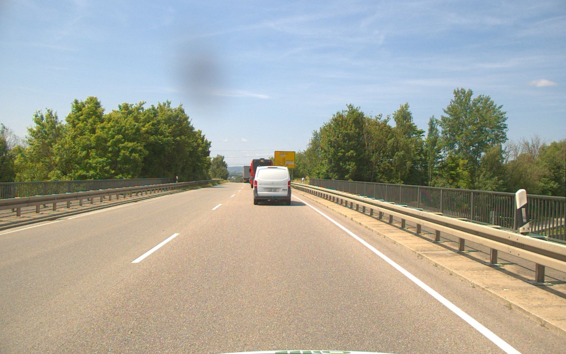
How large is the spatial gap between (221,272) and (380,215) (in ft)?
31.0

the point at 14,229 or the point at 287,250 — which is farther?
the point at 14,229

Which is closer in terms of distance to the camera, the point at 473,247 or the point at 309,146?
the point at 473,247

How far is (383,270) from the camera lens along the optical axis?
7.60m

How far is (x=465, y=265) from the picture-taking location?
765cm

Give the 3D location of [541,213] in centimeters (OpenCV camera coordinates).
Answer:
(556, 83, 1042)

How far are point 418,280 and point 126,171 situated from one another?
36979 mm

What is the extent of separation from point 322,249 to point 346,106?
4744cm

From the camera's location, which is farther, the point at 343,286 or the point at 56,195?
the point at 56,195

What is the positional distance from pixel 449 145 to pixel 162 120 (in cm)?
3999

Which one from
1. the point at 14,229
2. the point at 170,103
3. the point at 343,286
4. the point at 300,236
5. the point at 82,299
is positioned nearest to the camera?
the point at 82,299

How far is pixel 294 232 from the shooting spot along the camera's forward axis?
12.4 metres

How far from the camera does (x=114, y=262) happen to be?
8249 mm

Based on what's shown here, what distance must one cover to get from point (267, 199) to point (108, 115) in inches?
1034

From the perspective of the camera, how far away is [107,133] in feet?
134

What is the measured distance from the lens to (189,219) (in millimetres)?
15852

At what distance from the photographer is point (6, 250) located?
9.74 metres

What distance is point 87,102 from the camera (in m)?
43.9

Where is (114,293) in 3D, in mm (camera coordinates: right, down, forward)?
(-2245, 1467, 6161)

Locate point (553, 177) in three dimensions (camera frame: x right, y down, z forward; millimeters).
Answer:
(44330, 496, 79249)

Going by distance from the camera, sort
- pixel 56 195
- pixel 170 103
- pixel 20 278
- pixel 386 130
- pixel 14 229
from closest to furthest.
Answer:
1. pixel 20 278
2. pixel 14 229
3. pixel 56 195
4. pixel 386 130
5. pixel 170 103

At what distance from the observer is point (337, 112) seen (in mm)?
54148

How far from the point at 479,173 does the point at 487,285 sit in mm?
64587
